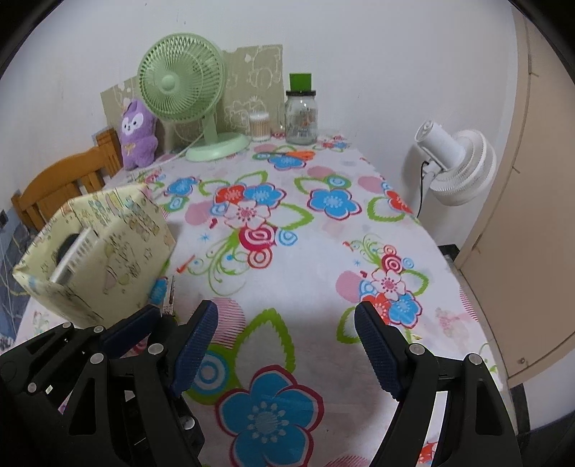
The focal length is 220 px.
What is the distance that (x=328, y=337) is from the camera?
179mm

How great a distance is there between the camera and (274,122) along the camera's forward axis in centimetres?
58.5

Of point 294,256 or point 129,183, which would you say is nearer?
point 294,256

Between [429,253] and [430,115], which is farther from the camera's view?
[430,115]

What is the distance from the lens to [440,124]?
1.887 feet

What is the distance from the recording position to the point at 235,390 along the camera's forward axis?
148mm

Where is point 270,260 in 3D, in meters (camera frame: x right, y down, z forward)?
(-0.017, 0.016, 0.247)

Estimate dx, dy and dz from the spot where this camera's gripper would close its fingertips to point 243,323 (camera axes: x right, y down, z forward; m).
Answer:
(-0.039, 0.035, 0.063)

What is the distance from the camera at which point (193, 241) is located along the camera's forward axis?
27.4 centimetres

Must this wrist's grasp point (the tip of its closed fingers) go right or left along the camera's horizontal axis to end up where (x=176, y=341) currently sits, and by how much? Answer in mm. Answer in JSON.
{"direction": "left", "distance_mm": 46}

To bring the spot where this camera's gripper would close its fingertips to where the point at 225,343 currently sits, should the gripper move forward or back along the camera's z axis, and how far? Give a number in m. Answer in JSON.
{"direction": "forward", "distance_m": 0.049}

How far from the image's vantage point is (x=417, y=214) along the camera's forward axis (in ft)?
2.87

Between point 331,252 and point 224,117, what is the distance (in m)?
0.55

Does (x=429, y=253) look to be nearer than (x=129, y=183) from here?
Yes

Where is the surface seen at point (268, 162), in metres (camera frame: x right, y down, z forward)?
(-0.034, -0.174, 0.436)

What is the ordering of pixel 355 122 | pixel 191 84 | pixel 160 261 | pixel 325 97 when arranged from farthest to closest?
pixel 355 122
pixel 325 97
pixel 191 84
pixel 160 261

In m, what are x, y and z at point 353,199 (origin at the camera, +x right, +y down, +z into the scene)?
(0.104, -0.072, 0.327)

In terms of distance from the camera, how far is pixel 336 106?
0.56 meters

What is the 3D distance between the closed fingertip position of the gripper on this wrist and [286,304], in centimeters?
7.9

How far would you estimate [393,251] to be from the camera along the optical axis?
0.25 meters

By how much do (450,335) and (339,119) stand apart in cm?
64.2

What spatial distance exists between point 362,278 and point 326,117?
0.56 metres

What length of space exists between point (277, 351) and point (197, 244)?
0.17 m

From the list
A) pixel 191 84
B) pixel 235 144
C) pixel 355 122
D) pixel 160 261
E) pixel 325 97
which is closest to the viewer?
pixel 160 261

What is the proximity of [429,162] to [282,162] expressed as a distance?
0.48 metres

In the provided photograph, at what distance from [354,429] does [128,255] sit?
250 mm

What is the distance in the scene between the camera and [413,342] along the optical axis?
0.543ft
